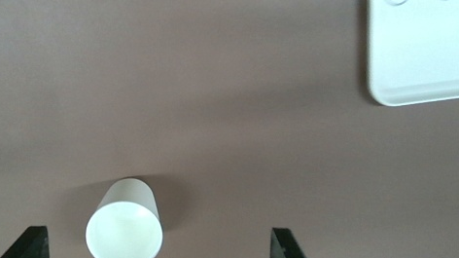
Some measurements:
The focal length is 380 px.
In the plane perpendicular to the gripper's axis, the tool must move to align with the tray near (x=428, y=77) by 30 cm to the right and 7 cm up.
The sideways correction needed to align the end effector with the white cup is 5 cm to the left.
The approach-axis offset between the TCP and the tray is 29 cm.
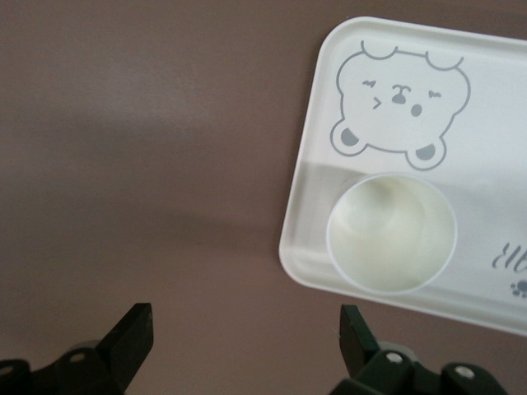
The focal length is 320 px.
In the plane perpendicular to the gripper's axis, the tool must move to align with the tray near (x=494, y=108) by 19 cm to the right and 13 cm up.
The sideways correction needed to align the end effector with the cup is 12 cm to the right.
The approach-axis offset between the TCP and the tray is 9 cm.
